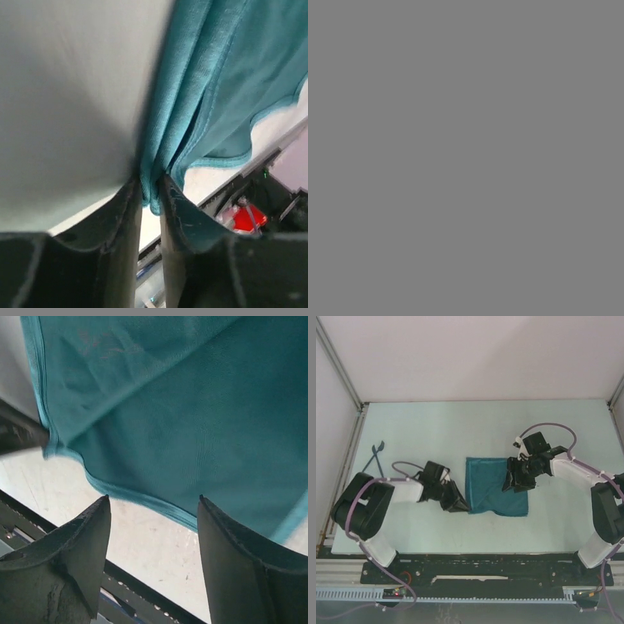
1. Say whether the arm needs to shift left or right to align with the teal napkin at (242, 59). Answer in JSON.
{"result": "right"}
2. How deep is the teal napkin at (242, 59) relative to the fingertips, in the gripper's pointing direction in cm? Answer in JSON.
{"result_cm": 4.4}
